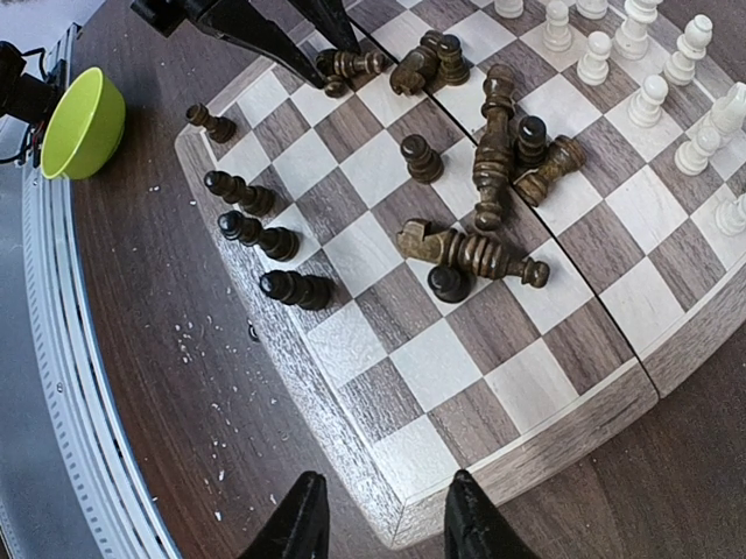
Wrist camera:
How far off is the dark pawn at (309,291) from the fingertips in each gripper direction? [centimetres] A rough figure will do. Answer in a sentence.
The move is 3 cm to the left, 1 cm up and 9 cm forward.
What's the fingertip-to-target distance if the target is the board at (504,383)? [centimetres] A rough figure will do. Tell me briefly.
Roughly 8 cm.
How would you describe where the dark brown rook at (222,128) is, relative to the fingers, on all three gripper axes? [centimetres] A rough figure will do. Answer in a sentence.
That's 10 cm to the left, 8 cm up and 17 cm forward.
